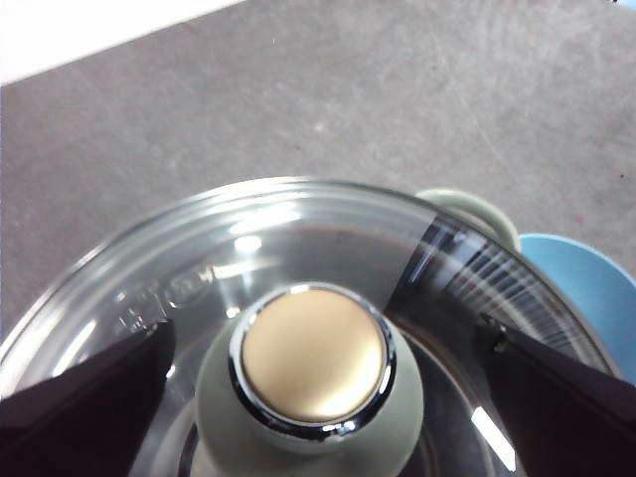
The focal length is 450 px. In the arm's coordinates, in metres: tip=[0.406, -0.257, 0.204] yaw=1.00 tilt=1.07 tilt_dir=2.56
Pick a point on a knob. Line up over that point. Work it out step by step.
Knob: pixel (313, 369)
Going straight down, the gripper lands at: (325, 330)
Gap right in the image ~ -0.003 m
Gap up in the image ~ -0.014 m
Image right, in the arm's axes = (cos(yaw), sin(yaw)) = (cos(1.00), sin(1.00)) = (0.540, 0.841)
Image up, in the arm's axes = (-sin(yaw), cos(yaw)) = (-0.841, 0.540)
Move = gap right * image right + gap up * image up = -0.003 * (0.540, 0.841) + (-0.014) * (-0.841, 0.540) = (0.010, -0.010) m
Target = tip + move = (0.406, -0.257) + (0.010, -0.010) = (0.416, -0.267) m
Length of the move = sqrt(0.010**2 + (-0.010)**2) = 0.014 m
Already lined up (within 0.02 m)? 0.014 < 0.02, so yes
